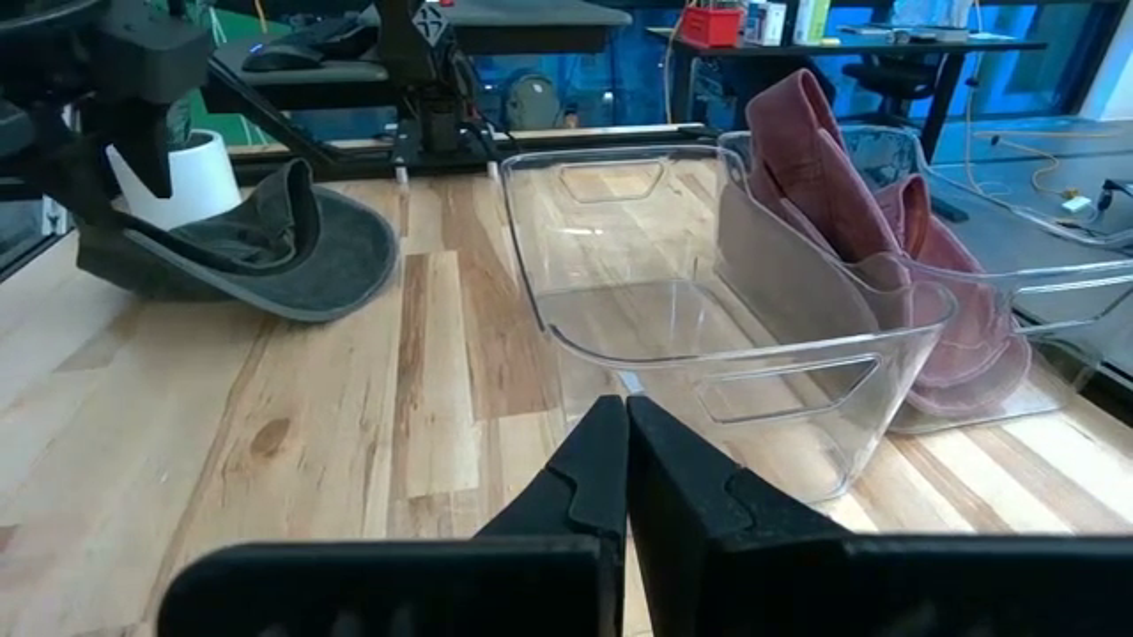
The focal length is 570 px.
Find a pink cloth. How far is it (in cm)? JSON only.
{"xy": [855, 222], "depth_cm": 30.3}
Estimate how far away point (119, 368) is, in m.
0.365
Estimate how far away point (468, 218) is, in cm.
58.0
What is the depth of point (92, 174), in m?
0.347
